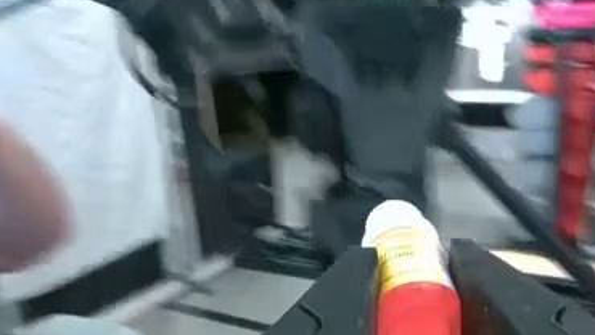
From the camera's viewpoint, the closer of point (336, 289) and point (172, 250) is point (336, 289).
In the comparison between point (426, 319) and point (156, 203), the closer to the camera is point (426, 319).
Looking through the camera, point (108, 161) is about 2.40 m away.
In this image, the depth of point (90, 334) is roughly 0.80 m.
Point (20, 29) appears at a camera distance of 2.03 m.
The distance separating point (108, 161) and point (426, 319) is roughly 2.46 m.
